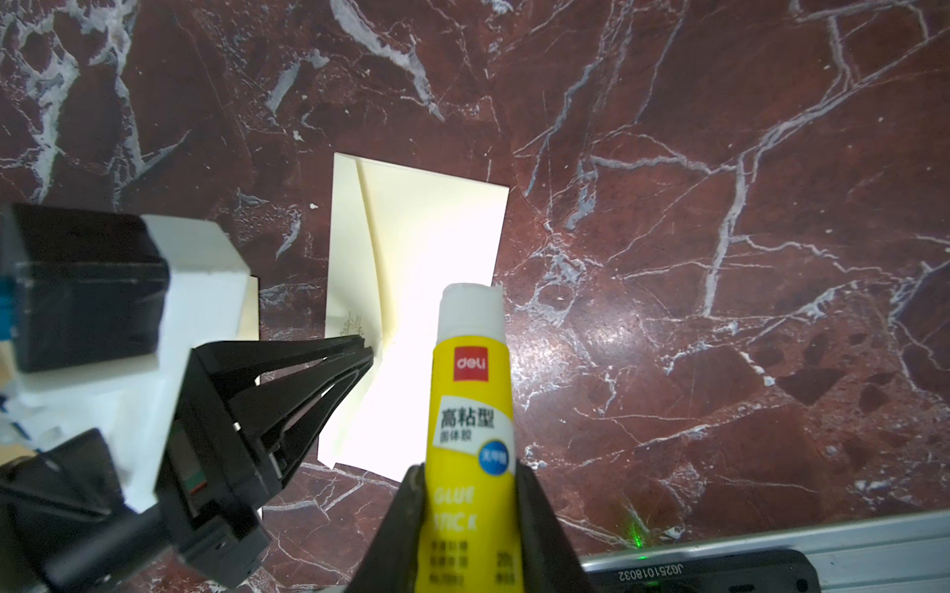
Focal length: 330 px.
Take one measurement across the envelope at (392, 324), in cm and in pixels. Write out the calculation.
Actual size ≈ 22.0 cm
Edges: (365, 469), (422, 170)
Apparent size = sqrt((422 - 365)^2 + (469 - 170)^2) = 304 px
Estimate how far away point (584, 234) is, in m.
0.20
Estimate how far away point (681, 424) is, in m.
0.22
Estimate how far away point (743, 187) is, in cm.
17.8
